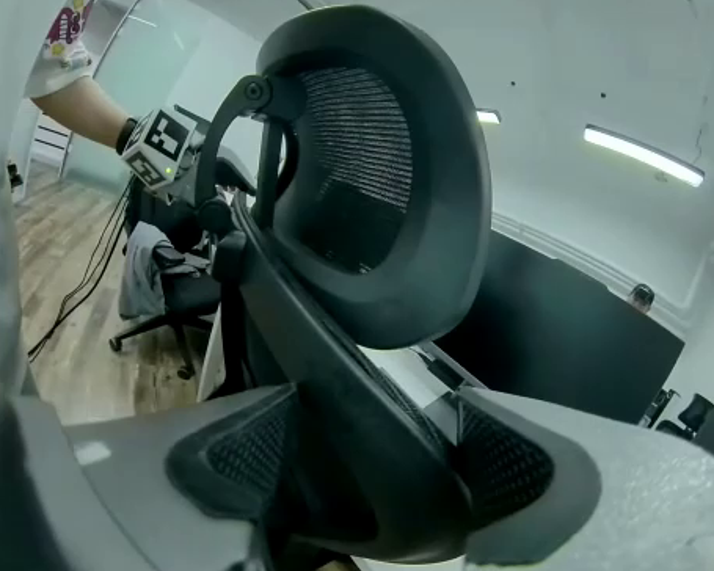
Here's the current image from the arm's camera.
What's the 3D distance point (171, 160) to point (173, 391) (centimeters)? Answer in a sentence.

From point (171, 160) to point (173, 391) it is 107.6 centimeters.

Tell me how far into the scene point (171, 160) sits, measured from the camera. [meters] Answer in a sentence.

Point (171, 160) appears at a camera distance of 0.238 meters.

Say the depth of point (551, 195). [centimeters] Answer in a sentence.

From the viewpoint of this photo, point (551, 195) is 215.2 centimeters away.

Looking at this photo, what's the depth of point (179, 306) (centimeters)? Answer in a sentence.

The range from the camera to point (179, 306) is 84.2 centimeters.

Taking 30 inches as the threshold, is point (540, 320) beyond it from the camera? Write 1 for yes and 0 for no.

0

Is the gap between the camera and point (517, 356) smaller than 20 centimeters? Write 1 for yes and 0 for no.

0

